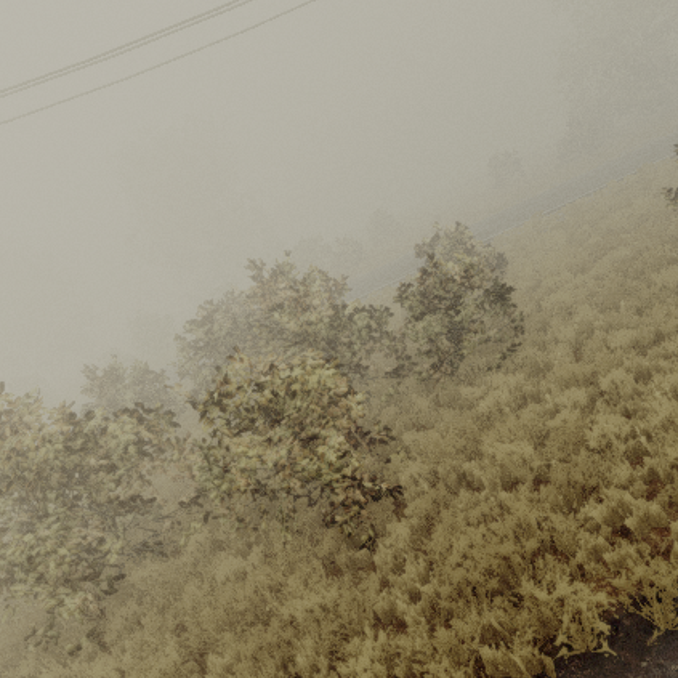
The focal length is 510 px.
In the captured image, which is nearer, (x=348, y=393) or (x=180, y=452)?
(x=348, y=393)

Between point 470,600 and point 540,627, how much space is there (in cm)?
74

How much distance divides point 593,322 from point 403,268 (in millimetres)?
16392

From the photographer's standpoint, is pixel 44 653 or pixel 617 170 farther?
pixel 617 170

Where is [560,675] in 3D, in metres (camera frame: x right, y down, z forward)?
(1.88, 2.85, 4.27)

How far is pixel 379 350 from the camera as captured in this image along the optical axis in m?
11.6

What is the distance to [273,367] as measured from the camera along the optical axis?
23.1 ft

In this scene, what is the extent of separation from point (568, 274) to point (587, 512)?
8633 mm

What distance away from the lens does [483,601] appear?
16.6ft

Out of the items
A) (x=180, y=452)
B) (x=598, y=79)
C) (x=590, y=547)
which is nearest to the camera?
(x=590, y=547)

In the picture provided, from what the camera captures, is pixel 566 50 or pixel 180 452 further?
pixel 566 50

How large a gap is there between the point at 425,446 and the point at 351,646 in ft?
10.4

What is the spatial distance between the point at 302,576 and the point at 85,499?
14.5 ft

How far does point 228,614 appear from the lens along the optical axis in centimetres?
693

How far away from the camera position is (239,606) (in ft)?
20.4

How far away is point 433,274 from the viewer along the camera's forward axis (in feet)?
31.3

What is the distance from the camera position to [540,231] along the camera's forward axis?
2043 centimetres

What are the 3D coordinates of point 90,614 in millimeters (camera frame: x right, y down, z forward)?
(-3850, 4304, 8315)

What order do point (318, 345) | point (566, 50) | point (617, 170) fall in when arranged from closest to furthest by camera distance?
point (318, 345) < point (617, 170) < point (566, 50)

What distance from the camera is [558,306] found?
434 inches

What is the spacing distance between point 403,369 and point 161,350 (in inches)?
1263
